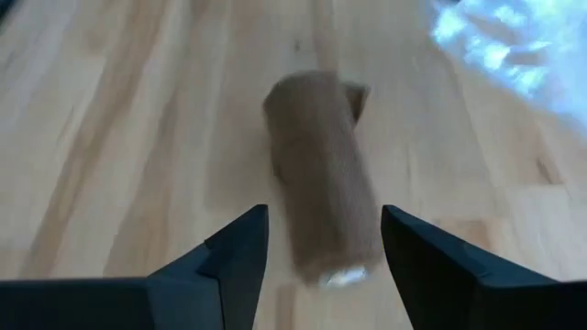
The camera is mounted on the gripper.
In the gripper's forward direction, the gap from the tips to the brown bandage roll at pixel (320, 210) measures 15 mm.
